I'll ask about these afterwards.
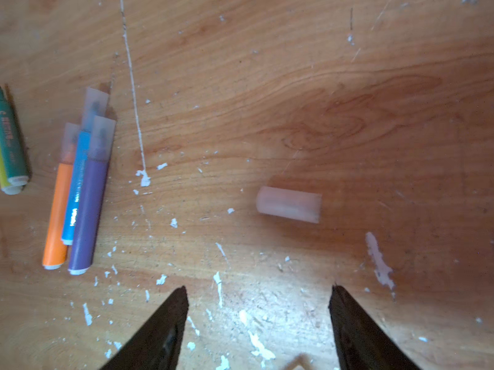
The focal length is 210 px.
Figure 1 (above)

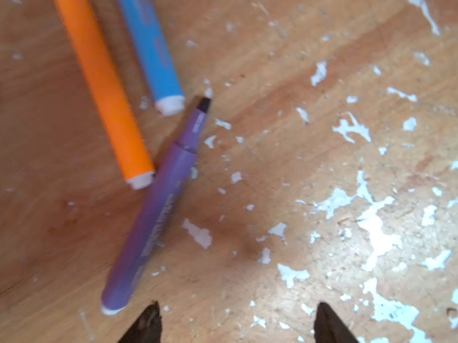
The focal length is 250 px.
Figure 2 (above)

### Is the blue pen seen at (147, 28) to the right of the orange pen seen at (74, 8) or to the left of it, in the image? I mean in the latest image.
Right

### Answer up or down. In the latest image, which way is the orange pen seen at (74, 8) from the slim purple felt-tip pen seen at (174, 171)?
Up

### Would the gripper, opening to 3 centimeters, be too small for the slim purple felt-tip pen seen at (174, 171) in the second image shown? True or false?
False

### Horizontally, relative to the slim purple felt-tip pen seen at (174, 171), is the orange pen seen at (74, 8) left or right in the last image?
Left

